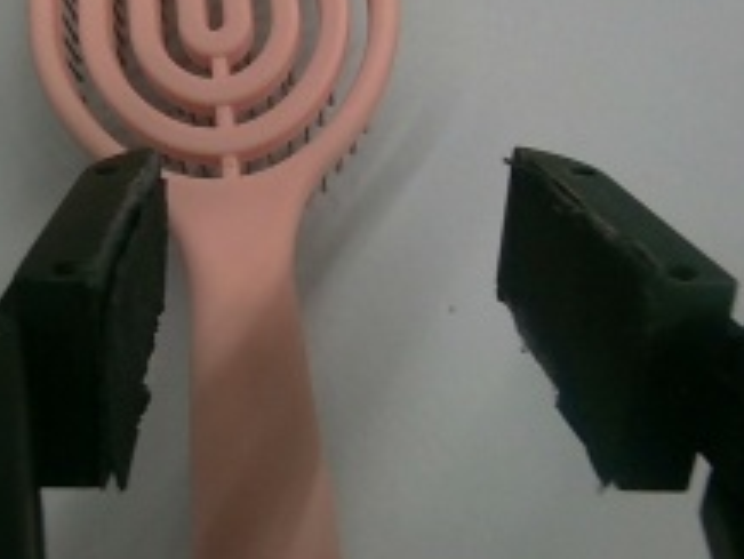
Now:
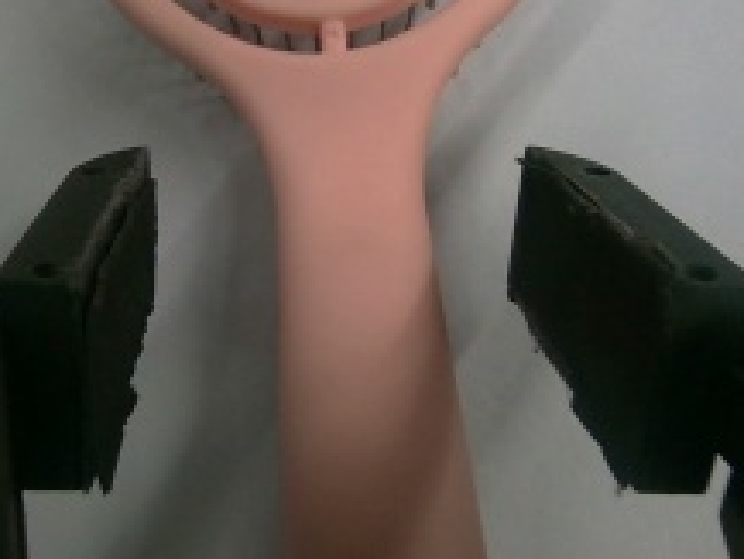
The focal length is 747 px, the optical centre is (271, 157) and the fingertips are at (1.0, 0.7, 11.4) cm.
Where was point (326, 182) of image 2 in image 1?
[224, 266]
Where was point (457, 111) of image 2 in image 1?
[331, 218]
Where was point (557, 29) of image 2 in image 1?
[402, 157]
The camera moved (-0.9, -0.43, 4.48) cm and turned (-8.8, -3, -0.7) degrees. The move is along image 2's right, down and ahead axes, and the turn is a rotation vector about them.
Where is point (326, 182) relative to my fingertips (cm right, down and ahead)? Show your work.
Match in image 1: (224, 266)
Lens distortion: small
With the camera's turn undone = (224, 266) rotated by (8.8, 3, 0.7) degrees = (263, 150)
Disparity in x = 263 − 326 = -63 px
Pixels from centre = 263 − 271 = -8 px
Depth = (focal length × move right − pixels from centre × move ahead) ÷ disparity = (747 × (-0.9) − (-8) × 4.48) ÷ (-63) = (-672.3 − (-35.84)) ÷ (-63) = -636.46 ÷ (-63) = 10.1 cm
Right of the camera = (x − centre x) × depth ÷ focal length = (326 − 271) × 10.1 ÷ 747 = 0.7 cm
Down from the camera = (y − centre y) × depth ÷ focal length = (182 − 157) × 10.1 ÷ 747 = 0.3 cm
Offset = (right, down, depth) − fingertips = (0.7, 0.3, 10.1) − (1.0, 0.7, 11.4) = (-0.3, -0.4, -1.3) cm
Between the fingers? yes
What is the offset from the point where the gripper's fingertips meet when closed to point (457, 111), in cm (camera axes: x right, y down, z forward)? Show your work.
Match in image 1: (331, 218)
Lens distortion: small
With the camera's turn undone = (331, 218) rotated by (8.8, 3, 0.7) degrees = (371, 104)
Disparity in x = 371 − 457 = -86 px
Pixels from centre = 371 − 271 = 100 px
Depth = (focal length × move right − pixels from centre × move ahead) ÷ disparity = (747 × (-0.9) − 100 × 4.48) ÷ (-86) = (-672.3 − 448) ÷ (-86) = -1120.3 ÷ (-86) = 13.0 cm
Right of the camera = (x − centre x) × depth ÷ focal length = (457 − 271) × 13.0 ÷ 747 = 3.2 cm
Down from the camera = (y − centre y) × depth ÷ focal length = (111 − 157) × 13.0 ÷ 747 = -0.8 cm
Offset = (right, down, depth) − fingertips = (3.2, -0.8, 13.0) − (1.0, 0.7, 11.4) = (2.2, -1.5, 1.6) cm
Between the fingers? no
